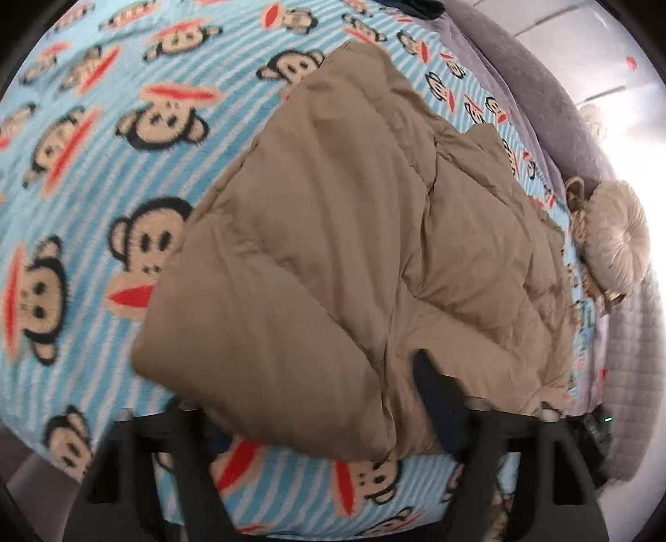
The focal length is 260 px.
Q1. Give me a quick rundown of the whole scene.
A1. A tan quilted item is spread over blue striped fabric printed with cartoon monkey faces. Grey padded fabric and a round beige cushion-like item are off to the right. Two black gripper fingers reach in from the bottom edge.

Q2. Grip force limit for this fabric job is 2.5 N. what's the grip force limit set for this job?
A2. The grip force limit is 2.5 N.

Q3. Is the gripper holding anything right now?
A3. No, the black fingers look open with nothing clearly gripped between them.

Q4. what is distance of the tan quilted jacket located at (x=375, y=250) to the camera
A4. about 5.1 inches

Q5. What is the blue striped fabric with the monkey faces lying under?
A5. It's under a tan, puffy quilted item that looks like a garment.

